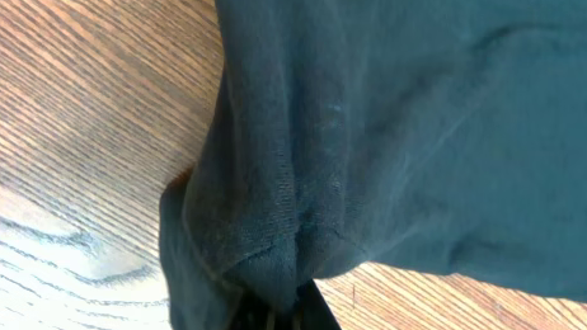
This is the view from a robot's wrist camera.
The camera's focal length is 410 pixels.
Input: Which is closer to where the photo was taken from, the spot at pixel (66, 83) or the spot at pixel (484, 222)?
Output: The spot at pixel (66, 83).
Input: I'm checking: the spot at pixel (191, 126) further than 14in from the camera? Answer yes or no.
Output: No.
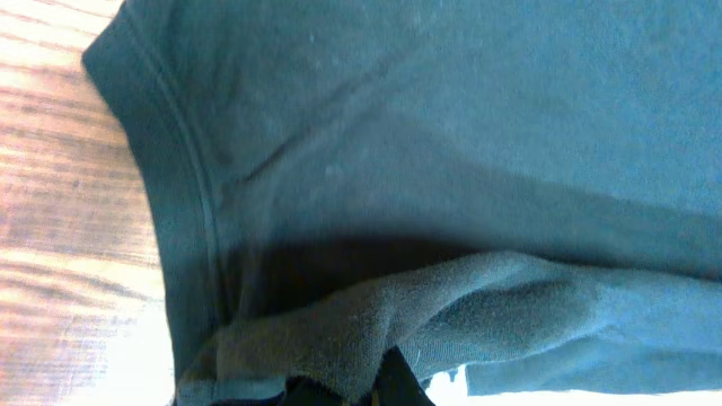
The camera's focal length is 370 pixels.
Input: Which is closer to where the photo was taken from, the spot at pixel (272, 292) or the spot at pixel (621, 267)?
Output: The spot at pixel (272, 292).
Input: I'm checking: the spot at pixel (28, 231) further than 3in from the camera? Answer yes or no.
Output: Yes.
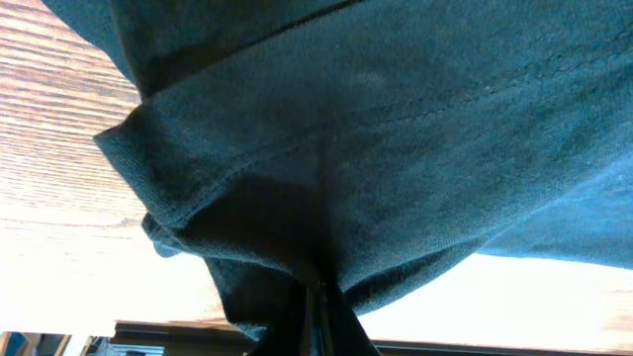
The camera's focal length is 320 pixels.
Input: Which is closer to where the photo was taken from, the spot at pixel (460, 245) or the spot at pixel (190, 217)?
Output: The spot at pixel (190, 217).
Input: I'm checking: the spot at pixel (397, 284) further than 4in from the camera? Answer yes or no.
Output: Yes.
